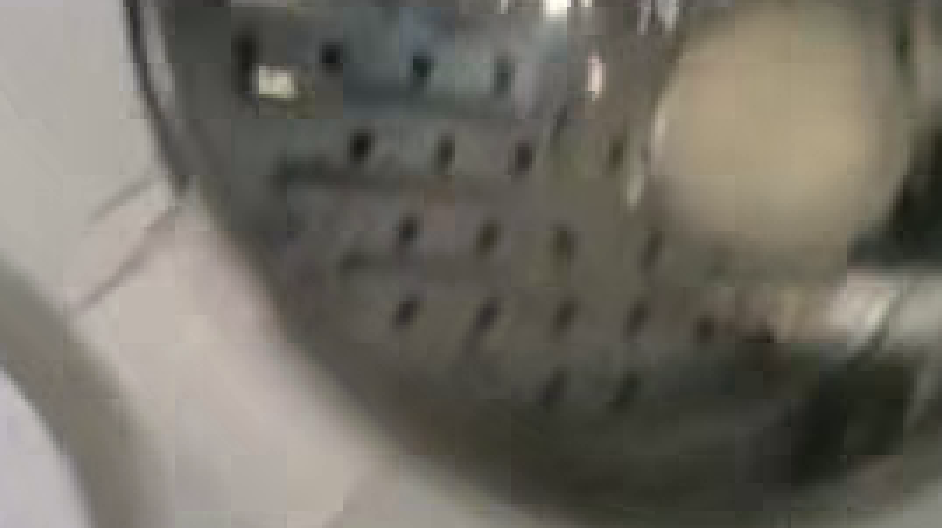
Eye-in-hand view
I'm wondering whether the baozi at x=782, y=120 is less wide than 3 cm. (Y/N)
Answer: N.
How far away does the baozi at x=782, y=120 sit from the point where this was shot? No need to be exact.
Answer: Looks like 31 cm.
